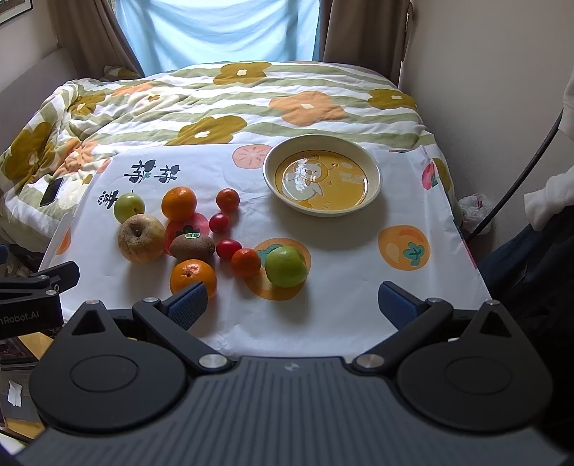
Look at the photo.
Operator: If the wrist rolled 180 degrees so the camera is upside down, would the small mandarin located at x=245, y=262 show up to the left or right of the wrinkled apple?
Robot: Left
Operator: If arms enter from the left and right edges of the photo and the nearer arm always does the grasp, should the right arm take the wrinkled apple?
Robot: No
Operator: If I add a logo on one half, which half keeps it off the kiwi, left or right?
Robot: Right
